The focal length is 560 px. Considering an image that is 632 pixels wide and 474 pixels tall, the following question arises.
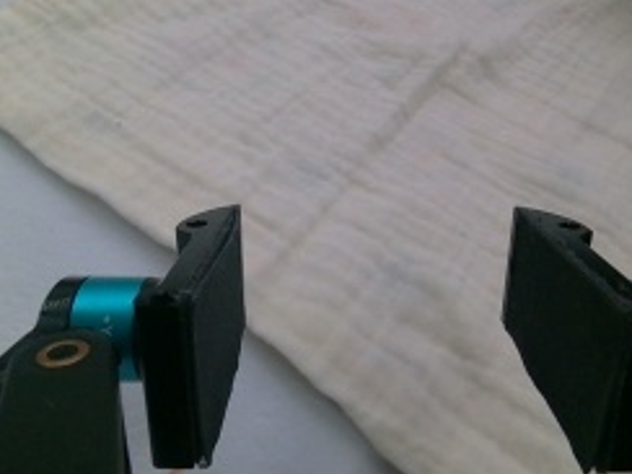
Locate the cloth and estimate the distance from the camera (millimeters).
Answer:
(395, 107), 218 millimeters

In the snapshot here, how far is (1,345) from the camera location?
5.62 inches

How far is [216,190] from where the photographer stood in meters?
0.18

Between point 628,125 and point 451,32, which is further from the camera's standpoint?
point 451,32

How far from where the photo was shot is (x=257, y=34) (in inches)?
9.28

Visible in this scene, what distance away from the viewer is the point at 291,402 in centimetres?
14.4

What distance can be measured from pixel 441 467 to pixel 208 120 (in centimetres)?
13.6

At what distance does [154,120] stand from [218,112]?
2.3 centimetres

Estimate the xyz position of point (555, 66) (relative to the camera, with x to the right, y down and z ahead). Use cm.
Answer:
(10.8, -7.7, 25.0)

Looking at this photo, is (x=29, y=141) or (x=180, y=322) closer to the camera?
(x=180, y=322)

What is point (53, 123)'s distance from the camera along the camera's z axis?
0.19m

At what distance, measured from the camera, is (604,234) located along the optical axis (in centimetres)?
19.3

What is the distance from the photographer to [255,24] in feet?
0.79

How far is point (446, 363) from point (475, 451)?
0.078ft

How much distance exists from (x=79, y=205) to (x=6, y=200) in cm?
2.1

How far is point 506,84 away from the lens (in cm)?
23.7

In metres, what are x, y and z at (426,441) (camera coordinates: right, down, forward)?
(0.028, 0.051, 0.142)

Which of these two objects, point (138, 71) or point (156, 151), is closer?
point (156, 151)
